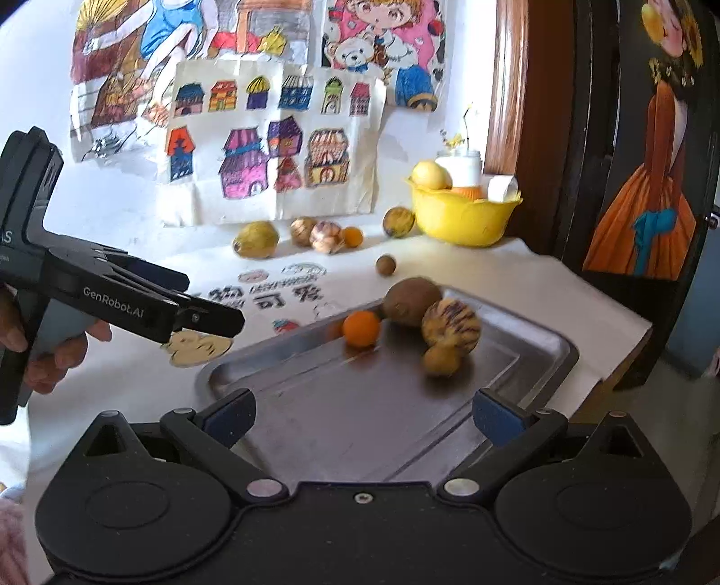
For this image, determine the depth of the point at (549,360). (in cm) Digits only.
28.2
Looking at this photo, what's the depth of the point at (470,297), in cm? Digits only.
37.2
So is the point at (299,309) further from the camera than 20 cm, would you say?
yes
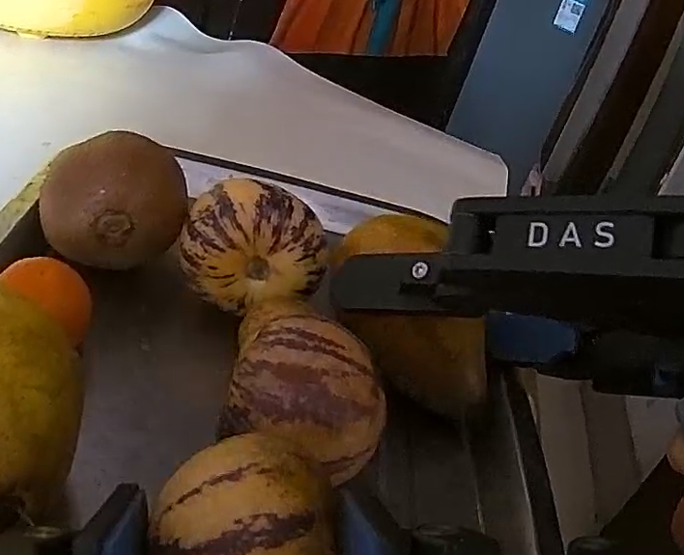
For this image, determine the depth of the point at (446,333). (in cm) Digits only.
22.8
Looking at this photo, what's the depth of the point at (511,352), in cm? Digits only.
24.8
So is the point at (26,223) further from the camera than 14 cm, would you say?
yes
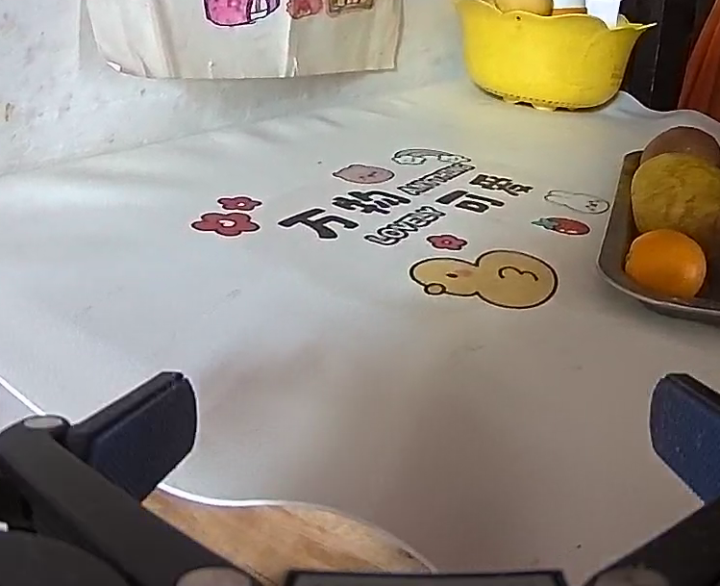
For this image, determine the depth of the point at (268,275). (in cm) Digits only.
28.8
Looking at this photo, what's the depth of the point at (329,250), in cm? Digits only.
31.6
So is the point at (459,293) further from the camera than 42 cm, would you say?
no
